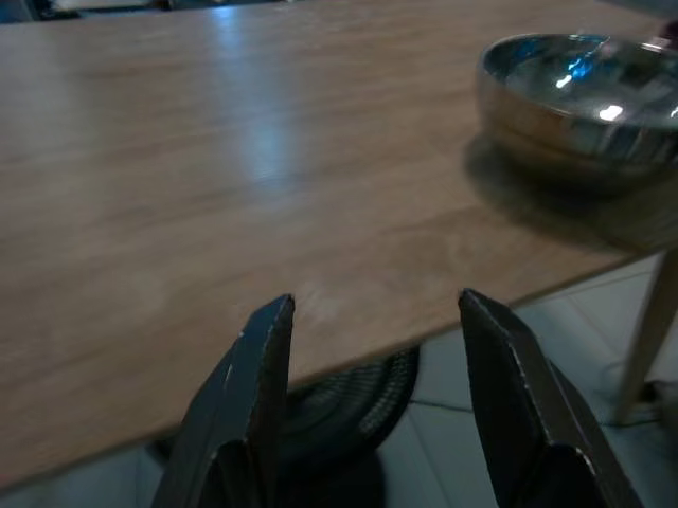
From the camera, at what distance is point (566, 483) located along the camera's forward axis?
6.4 cm

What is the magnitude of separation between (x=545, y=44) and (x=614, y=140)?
12.3 centimetres

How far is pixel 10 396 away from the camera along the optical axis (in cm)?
17.7

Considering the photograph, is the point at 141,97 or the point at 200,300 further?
the point at 141,97

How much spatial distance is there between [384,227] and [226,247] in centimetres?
9.1

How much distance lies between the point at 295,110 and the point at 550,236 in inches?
9.37

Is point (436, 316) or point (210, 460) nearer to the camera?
point (210, 460)

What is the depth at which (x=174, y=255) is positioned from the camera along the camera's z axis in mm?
238

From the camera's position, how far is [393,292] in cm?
21.6

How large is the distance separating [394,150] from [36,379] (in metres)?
0.253

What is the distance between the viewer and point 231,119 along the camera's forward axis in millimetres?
367

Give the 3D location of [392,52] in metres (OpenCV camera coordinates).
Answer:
(0.053, -0.228, 0.490)

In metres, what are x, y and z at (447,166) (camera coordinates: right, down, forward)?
(0.071, -0.060, 0.300)

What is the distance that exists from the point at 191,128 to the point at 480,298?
0.320 meters

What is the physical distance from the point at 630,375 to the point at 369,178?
0.765 m

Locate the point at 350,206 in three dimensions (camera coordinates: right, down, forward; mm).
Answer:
(3, -29, 270)

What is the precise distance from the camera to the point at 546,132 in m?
0.247

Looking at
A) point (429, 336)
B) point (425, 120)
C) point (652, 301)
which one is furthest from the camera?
point (652, 301)

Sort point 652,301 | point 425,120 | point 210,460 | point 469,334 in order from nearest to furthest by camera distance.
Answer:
point 210,460 < point 469,334 < point 425,120 < point 652,301

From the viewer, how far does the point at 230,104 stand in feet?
1.280

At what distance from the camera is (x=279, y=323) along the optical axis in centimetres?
9.4

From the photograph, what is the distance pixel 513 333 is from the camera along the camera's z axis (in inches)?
3.24
